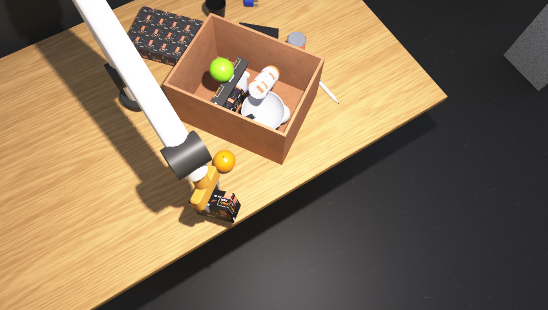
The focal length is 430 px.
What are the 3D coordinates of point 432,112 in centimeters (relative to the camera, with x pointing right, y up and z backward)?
(82.3, 22.4, -225.7)

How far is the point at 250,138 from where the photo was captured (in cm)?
135.5

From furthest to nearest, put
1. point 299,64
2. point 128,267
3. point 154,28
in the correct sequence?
point 154,28 → point 299,64 → point 128,267

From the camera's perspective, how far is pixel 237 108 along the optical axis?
1510mm

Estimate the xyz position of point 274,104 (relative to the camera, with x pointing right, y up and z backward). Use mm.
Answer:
(3, 168, -1434)

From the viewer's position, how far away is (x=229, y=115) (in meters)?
1.272

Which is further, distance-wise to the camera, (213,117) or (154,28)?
(154,28)

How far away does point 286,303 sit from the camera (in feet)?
6.127

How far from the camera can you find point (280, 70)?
58.90 inches

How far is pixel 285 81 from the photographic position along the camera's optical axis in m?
1.539

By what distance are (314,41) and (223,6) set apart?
14.30 inches

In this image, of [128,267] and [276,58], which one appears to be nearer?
[128,267]

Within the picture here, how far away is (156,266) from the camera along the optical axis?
1.297 m

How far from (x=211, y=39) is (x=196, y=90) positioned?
0.184m

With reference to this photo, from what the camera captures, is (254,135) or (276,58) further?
(276,58)

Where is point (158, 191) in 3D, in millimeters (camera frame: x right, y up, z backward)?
(-369, -117, -1388)

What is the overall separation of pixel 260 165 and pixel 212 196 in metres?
0.233

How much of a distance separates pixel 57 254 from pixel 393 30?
6.648 ft

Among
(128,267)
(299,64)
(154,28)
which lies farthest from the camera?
(154,28)

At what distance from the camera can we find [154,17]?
62.43 inches

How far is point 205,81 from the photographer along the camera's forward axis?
155.0cm

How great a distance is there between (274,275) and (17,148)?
1123 mm

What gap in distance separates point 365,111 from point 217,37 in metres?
0.574
